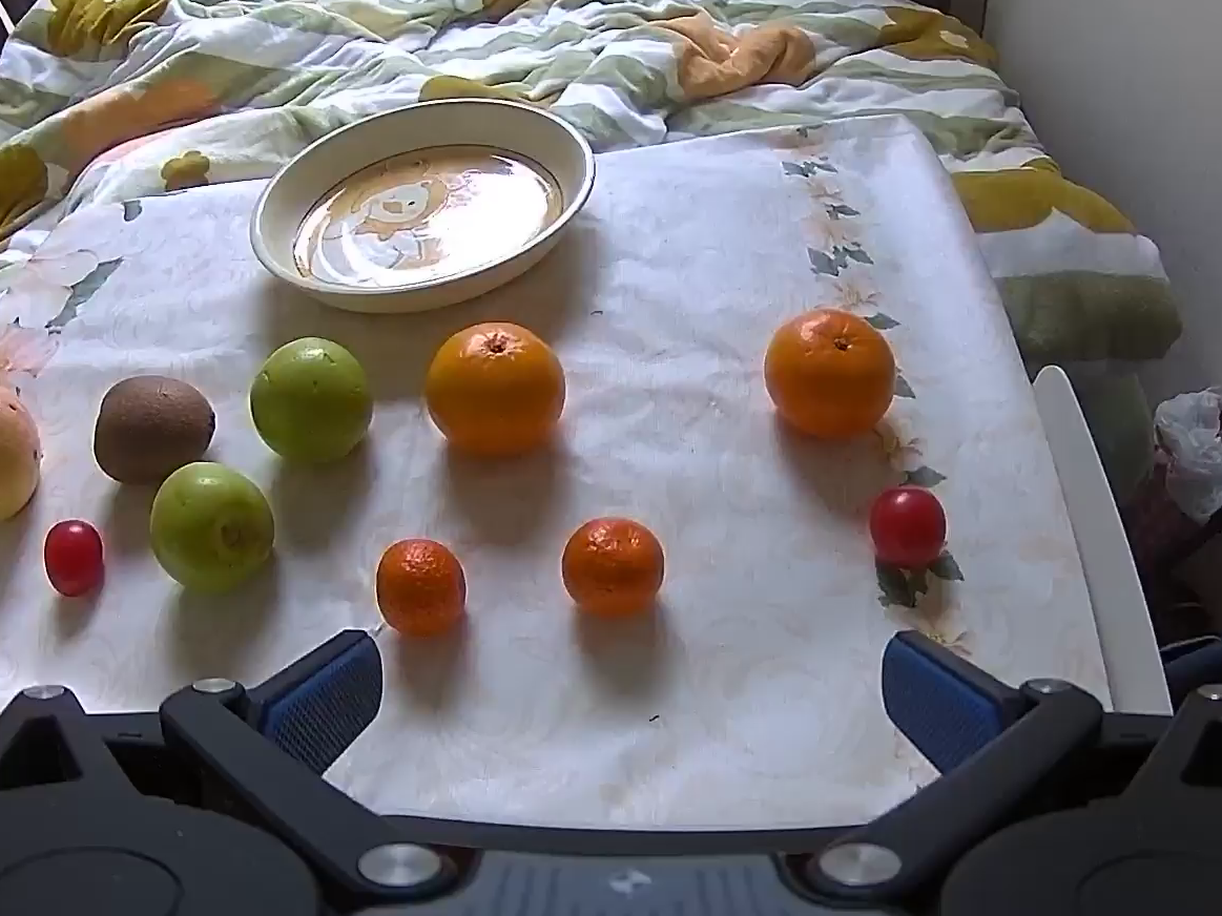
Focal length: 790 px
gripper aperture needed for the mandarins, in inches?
I'd say 1.3 inches.
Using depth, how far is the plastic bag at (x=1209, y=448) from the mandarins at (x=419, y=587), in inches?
Somewhere around 30.3 inches.
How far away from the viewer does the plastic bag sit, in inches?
It's 25.2 inches away.
